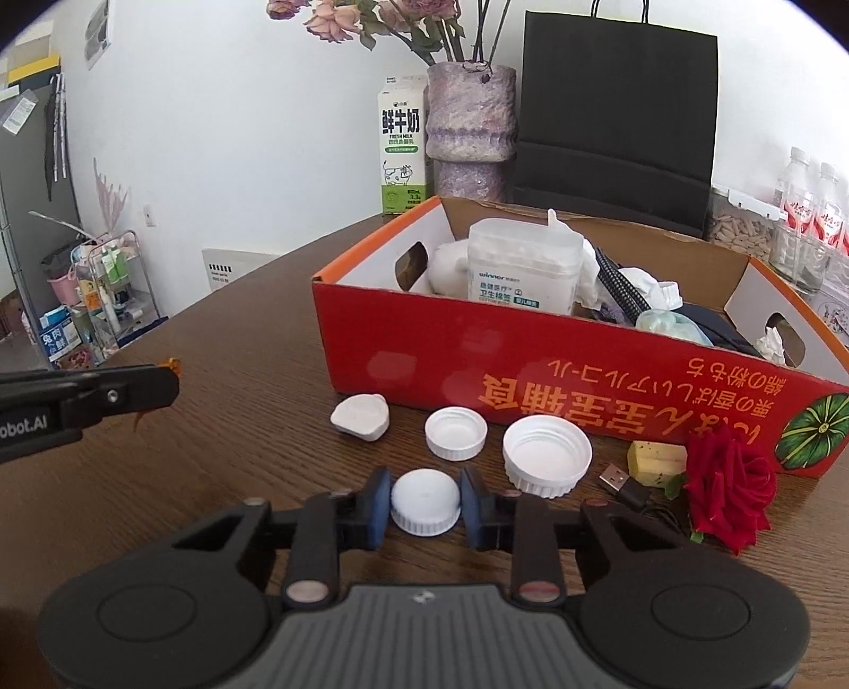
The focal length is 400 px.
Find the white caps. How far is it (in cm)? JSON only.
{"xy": [457, 432], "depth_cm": 19.1}
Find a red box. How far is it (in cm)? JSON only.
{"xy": [531, 366], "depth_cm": 17.4}
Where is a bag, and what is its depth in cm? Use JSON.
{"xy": [618, 101], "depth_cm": 34.4}
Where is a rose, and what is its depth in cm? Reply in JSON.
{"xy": [730, 485], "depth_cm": 12.5}
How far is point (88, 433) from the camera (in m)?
0.20
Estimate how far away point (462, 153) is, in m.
0.47
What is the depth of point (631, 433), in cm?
18.0
